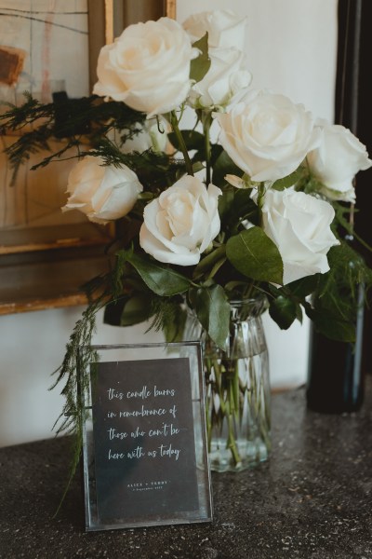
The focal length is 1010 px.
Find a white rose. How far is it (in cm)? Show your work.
Pixel: (267, 135)
Edge pixels: (219, 125), (316, 144)
Size in pixels = √((316 − 219)² + (144 − 125)²) = 99 px
True size ≈ 8.7 cm
Distance from the camera = focal length × true size ÷ size in pixels = 1010 × 8.7 ÷ 99 = 88.8 cm
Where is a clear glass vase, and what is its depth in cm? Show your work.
Pixel: (237, 389)
Edge pixels: (237, 302), (237, 470)
Size in pixels = 470 − 302 = 168 px
True size ≈ 17.5 cm
Distance from the camera = focal length × true size ÷ size in pixels = 1010 × 17.5 ÷ 168 = 105.2 cm
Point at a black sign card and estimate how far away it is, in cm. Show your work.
Pixel: (144, 443)
Edge pixels: (140, 361), (148, 524)
Size in pixels = √((148 − 140)² + (524 − 361)²) = 163 px
True size ≈ 15.4 cm
Distance from the camera = focal length × true size ÷ size in pixels = 1010 × 15.4 ÷ 163 = 95.4 cm
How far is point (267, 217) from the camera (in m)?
0.915
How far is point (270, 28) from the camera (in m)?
1.176
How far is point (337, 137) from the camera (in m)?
0.985
